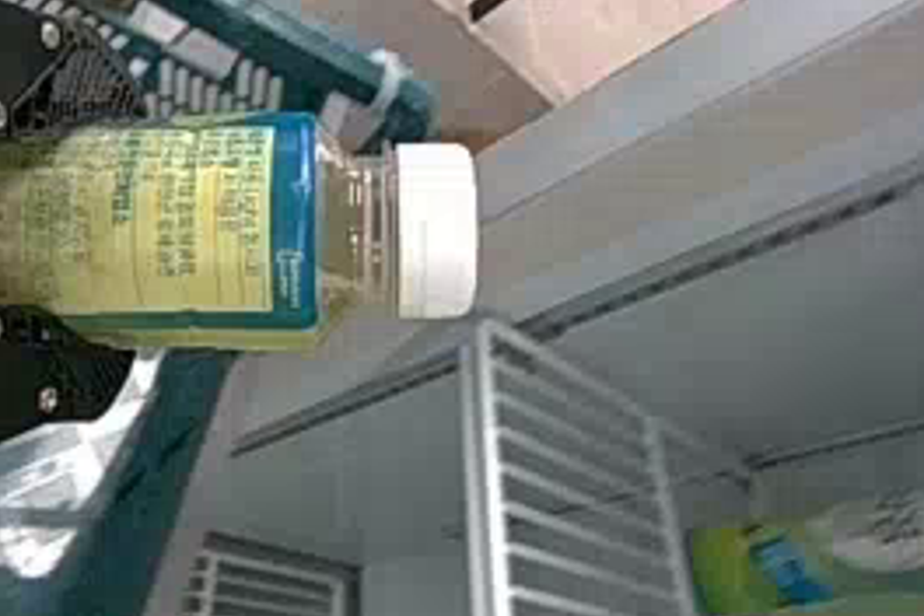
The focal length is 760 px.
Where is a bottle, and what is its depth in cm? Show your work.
Location: (197, 229)
Edge pixels: (112, 127), (112, 344)
Apparent size = 344 - 127 = 217 px
Actual size ≈ 4.6 cm
Distance = focal length × actual size / apparent size = 760 × 4.6 / 217 = 16.1 cm
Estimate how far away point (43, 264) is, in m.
0.152
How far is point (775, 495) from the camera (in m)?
0.546
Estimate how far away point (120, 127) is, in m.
0.157
